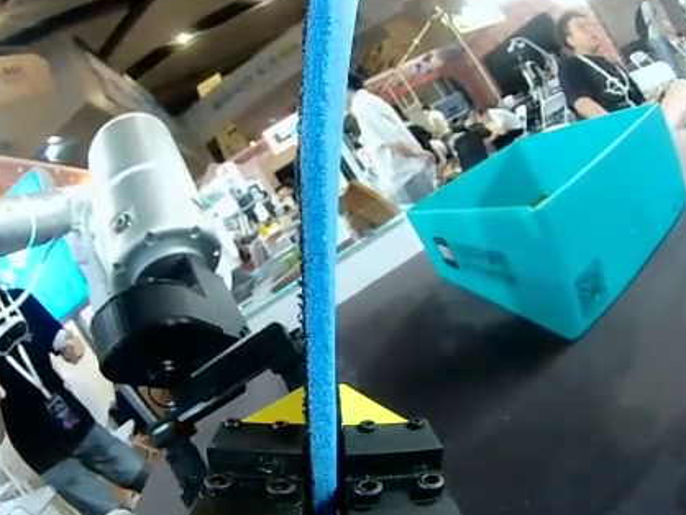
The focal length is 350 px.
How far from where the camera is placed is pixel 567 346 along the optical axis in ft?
0.91

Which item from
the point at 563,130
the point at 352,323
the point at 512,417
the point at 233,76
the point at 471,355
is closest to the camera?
the point at 512,417

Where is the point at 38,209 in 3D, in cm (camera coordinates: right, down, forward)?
(-49.7, -8.2, 39.9)

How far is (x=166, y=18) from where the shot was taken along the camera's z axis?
14.027 feet

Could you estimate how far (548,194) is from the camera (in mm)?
611

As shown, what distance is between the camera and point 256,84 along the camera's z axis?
621.2cm

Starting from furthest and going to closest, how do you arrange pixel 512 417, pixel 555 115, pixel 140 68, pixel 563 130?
pixel 140 68 → pixel 555 115 → pixel 563 130 → pixel 512 417

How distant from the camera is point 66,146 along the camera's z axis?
361.7cm

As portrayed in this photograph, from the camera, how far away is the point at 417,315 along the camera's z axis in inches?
21.44

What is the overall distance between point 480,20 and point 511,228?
6.36 metres

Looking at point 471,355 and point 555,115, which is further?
point 555,115

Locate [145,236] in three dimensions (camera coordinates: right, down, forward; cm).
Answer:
(-13.6, -1.4, 21.0)

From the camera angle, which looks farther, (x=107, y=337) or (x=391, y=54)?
(x=391, y=54)

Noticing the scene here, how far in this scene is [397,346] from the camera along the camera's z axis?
489mm

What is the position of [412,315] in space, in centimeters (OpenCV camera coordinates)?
(11.5, 9.5, 55.6)

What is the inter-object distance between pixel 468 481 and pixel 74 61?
647.2 centimetres

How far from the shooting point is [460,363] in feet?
1.20

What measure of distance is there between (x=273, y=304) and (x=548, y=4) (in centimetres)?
635.3

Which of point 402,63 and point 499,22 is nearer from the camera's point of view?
point 499,22

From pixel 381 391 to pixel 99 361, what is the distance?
0.34m

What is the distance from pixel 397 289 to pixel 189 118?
7.55m

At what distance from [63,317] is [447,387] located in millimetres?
1481

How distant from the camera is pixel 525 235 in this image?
0.916 ft
